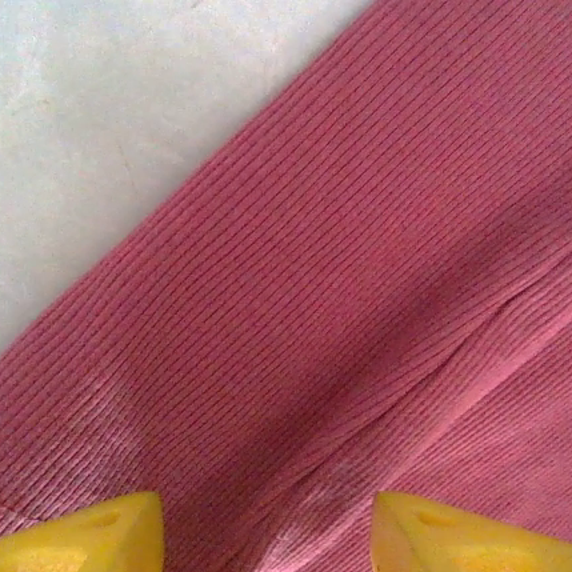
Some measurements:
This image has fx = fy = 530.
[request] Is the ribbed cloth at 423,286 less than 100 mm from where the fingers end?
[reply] yes
